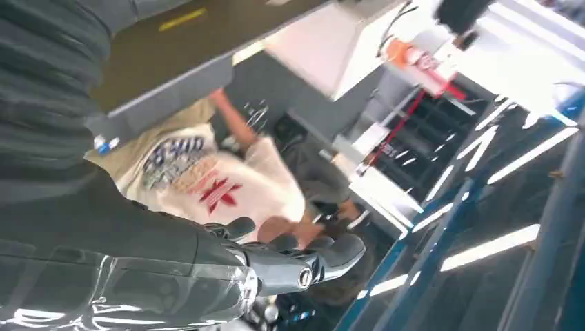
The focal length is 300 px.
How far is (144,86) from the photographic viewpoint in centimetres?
31.1

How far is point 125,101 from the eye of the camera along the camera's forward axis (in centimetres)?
29.3

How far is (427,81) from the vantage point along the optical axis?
72.1cm

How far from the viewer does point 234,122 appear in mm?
1075

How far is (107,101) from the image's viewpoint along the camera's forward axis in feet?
0.963

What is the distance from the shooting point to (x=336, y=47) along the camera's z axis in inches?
25.40
